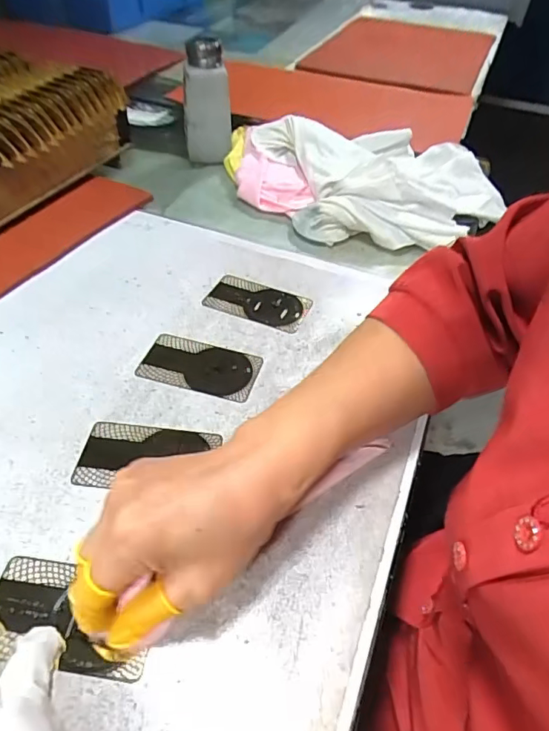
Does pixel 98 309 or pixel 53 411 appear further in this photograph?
pixel 98 309

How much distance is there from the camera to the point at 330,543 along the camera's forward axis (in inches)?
11.29

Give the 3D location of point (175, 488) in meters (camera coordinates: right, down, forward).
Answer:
(-0.045, 0.056, 0.230)

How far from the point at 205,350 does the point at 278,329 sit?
6.4cm

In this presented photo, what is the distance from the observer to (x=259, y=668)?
0.242 m

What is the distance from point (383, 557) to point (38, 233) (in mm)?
434

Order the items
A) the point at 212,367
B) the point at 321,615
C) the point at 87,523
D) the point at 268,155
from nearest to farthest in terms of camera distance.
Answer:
the point at 321,615
the point at 87,523
the point at 212,367
the point at 268,155

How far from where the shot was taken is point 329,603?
0.868 ft

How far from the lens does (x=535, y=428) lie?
19.4 centimetres

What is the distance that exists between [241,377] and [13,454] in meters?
0.159

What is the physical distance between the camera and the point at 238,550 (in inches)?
8.97

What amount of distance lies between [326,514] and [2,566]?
0.180 m

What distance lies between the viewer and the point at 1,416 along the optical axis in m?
0.341

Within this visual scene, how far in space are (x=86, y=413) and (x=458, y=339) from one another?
0.246 meters

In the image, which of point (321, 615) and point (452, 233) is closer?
point (321, 615)

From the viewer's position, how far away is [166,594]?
232 millimetres

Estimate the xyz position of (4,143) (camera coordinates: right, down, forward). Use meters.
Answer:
(-0.237, -0.195, 0.444)

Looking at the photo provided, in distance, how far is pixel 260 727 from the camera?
0.226 m

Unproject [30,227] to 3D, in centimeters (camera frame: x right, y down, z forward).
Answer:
(-23.6, -13.4, 49.0)

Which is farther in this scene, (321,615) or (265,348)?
(265,348)

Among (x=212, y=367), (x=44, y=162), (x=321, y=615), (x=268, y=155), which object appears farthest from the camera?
(x=268, y=155)

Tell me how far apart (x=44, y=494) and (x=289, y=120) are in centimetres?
50.3

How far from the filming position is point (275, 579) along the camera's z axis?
272 mm
